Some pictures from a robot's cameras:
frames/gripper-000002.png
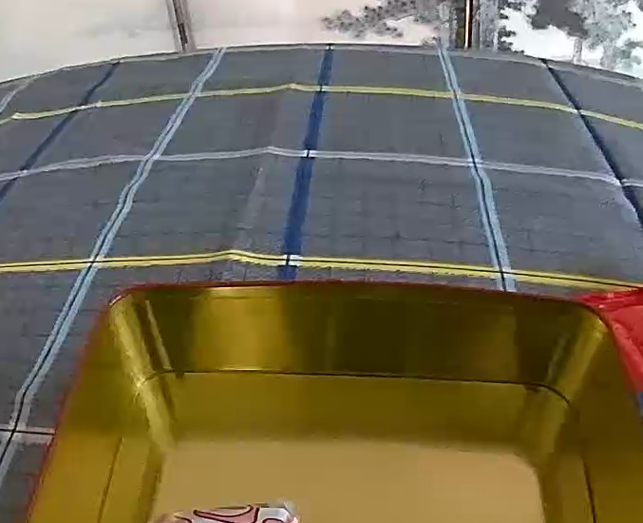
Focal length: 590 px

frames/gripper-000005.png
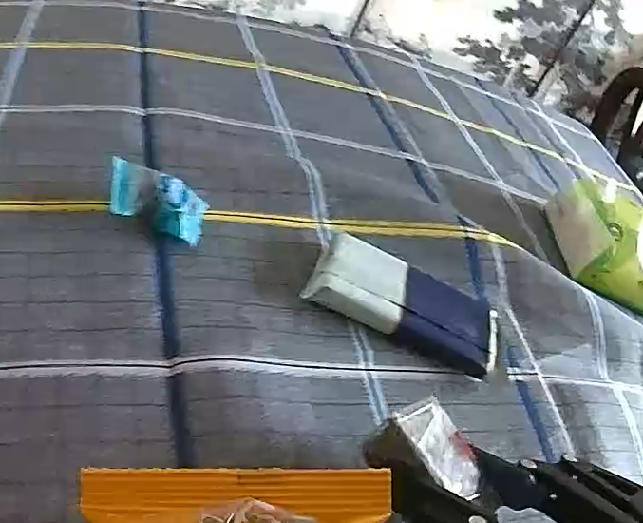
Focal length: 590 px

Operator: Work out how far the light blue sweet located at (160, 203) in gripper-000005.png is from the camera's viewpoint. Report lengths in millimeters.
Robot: 301 millimetres.
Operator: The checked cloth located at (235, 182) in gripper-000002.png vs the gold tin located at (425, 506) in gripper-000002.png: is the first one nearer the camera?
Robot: Nope.
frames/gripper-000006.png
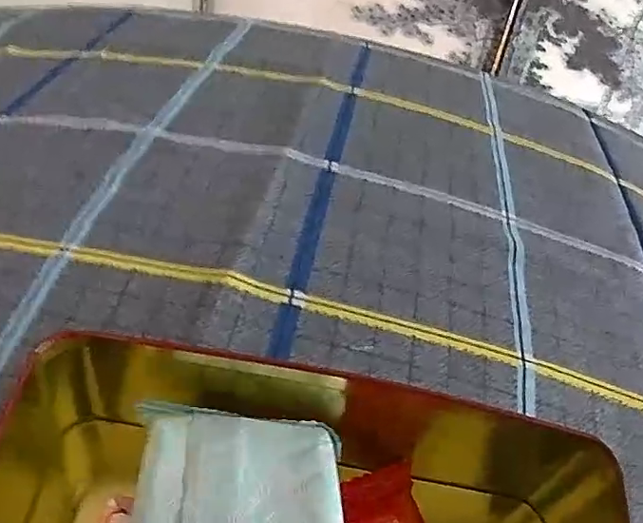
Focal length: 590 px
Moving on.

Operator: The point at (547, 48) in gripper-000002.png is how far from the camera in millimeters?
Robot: 957 millimetres.
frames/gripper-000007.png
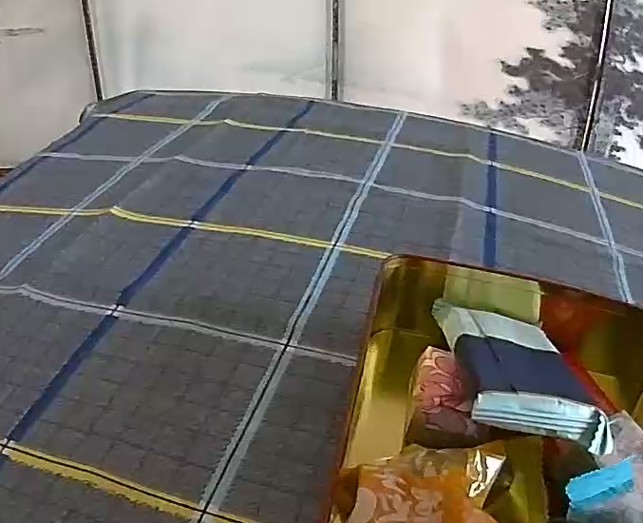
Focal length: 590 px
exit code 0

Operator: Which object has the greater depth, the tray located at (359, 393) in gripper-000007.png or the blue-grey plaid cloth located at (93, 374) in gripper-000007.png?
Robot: The blue-grey plaid cloth.
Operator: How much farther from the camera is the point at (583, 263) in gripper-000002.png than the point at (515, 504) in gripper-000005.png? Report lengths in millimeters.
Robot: 57 millimetres.
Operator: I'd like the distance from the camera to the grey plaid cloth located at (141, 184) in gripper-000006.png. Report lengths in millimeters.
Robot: 286 millimetres.
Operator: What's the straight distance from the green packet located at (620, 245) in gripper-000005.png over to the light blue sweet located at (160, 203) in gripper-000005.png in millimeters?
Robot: 358 millimetres.
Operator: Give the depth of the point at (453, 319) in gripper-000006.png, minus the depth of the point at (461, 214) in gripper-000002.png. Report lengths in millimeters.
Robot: -63 millimetres.
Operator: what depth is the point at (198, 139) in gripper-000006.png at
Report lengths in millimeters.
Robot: 325 millimetres.
